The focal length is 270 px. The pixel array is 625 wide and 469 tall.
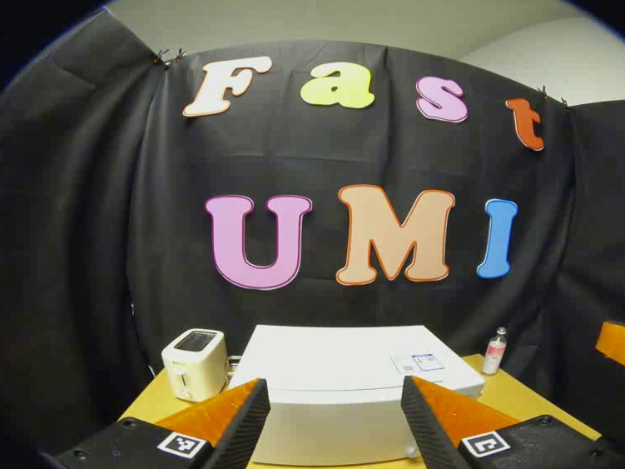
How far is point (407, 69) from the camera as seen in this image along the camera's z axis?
29.48 inches

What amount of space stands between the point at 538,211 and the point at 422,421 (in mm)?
973

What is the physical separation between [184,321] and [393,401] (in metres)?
0.67

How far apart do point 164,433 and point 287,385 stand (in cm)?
30.1

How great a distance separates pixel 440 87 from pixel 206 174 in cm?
85.2

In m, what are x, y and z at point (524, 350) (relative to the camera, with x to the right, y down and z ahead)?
(0.809, 0.481, 0.680)

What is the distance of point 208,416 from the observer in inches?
3.34

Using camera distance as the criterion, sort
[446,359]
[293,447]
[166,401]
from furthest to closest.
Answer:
1. [166,401]
2. [446,359]
3. [293,447]

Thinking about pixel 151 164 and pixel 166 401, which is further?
pixel 151 164

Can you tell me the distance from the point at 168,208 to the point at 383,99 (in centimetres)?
77.3

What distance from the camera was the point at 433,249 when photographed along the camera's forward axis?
69.5 centimetres

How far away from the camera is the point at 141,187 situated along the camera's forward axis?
0.73 meters

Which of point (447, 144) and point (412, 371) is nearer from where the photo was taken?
point (412, 371)

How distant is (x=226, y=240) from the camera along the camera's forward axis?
2.423 ft

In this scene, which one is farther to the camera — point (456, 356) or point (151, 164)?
point (151, 164)

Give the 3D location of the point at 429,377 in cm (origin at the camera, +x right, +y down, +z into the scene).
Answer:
(17.6, 24.4, 31.9)

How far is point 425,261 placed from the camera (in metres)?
0.70

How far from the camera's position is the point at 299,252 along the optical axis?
717mm

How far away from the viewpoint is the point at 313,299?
0.72m

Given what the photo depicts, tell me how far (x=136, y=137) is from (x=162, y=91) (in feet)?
0.85

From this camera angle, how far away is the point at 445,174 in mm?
710

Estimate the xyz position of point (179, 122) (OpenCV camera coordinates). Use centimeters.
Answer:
(-46.8, -45.5, 76.9)

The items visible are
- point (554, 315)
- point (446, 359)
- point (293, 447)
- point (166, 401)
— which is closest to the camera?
point (293, 447)
